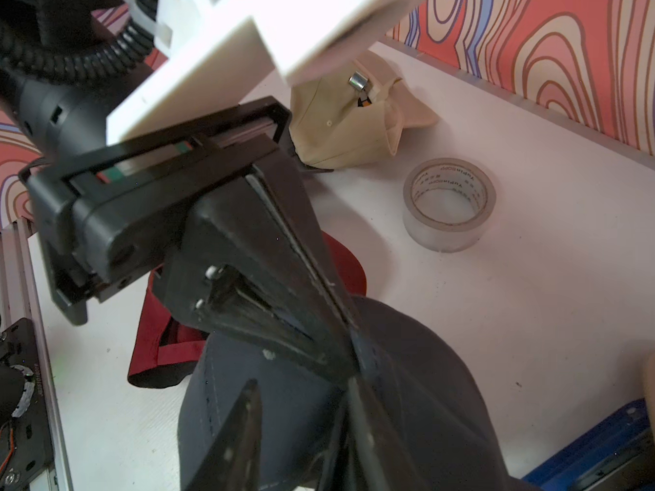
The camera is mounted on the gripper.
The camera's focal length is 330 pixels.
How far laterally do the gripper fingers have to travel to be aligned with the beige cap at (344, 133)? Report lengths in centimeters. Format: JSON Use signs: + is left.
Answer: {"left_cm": -4.2}
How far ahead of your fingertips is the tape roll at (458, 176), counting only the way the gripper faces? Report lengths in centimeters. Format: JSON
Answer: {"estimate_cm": 31.9}
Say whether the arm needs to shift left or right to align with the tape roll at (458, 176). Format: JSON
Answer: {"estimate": "right"}
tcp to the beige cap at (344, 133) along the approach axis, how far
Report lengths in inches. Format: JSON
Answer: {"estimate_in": 13.4}
